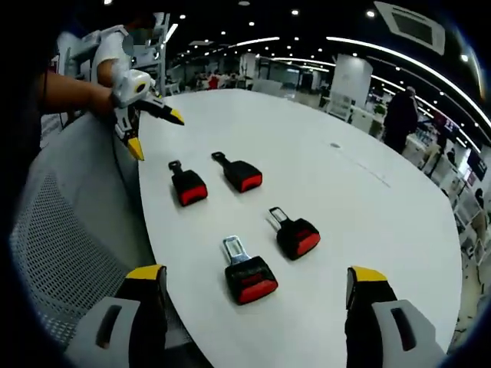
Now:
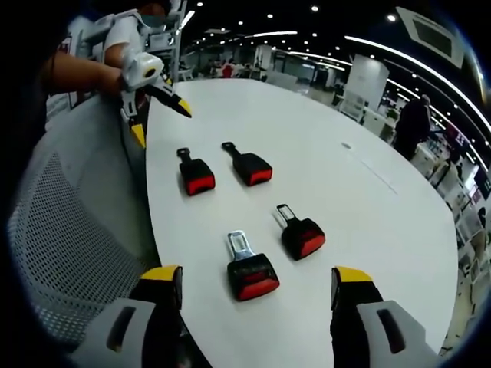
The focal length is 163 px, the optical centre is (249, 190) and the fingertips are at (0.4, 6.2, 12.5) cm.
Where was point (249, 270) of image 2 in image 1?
[245, 273]
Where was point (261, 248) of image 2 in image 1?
[256, 250]
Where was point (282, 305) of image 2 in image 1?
[284, 305]
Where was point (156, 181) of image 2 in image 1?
[151, 194]
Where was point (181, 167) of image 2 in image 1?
[173, 179]
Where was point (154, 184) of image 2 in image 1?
[149, 198]
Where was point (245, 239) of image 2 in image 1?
[240, 244]
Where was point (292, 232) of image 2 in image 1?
[286, 233]
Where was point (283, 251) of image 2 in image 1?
[279, 252]
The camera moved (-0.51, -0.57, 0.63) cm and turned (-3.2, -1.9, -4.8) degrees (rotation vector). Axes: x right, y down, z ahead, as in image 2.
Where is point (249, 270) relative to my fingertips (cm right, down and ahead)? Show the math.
In image 1: (245, 273)
Lens distortion: small
Corrected for the turn = (245, 273) rotated by (3.2, 1.9, 4.8) degrees = (244, 261)
Parallax in y = 261 − 270 = -9 px, too small to triangulate
Depth by eye ≈ 16.1 cm
Right of the camera ≈ -0.1 cm
Down from the camera ≈ 8.7 cm
Offset = (right, down, depth) − fingertips = (-0.1, 8.7, 16.1) − (0.4, 6.2, 12.5) = (-0.5, 2.5, 3.6) cm
Between the fingers? no
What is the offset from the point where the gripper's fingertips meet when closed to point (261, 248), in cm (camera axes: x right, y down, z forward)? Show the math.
In image 1: (256, 250)
Lens distortion: small
Corrected for the turn = (256, 250) rotated by (3.2, 1.9, 4.8) degrees = (257, 241)
Parallax in y = 241 − 248 = -7 px, too small to triangulate
Depth by eye ≈ 21.2 cm
Right of the camera ≈ 1.5 cm
Down from the camera ≈ 7.9 cm
Offset = (right, down, depth) − fingertips = (1.5, 7.9, 21.2) − (0.4, 6.2, 12.5) = (1.1, 1.7, 8.7) cm
Between the fingers? no
